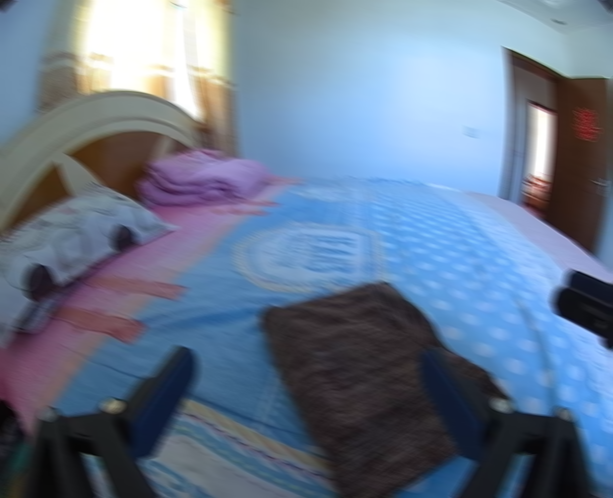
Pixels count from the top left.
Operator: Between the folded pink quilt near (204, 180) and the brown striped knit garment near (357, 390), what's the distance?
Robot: 991 mm
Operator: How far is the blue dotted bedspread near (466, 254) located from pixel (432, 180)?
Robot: 1885 mm
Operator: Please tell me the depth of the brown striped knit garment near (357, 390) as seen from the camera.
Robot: 223 mm
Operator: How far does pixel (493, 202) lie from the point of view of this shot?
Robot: 1151 mm
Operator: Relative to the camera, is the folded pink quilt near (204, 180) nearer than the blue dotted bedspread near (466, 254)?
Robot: No
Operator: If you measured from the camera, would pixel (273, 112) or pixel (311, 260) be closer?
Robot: Pixel (311, 260)
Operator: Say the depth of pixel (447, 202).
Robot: 1054 mm
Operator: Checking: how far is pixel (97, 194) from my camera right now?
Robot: 592 mm
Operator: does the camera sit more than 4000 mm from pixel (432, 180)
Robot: No
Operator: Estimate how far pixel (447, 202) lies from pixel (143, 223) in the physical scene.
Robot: 1154 mm
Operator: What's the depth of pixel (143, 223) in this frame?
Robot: 638 mm
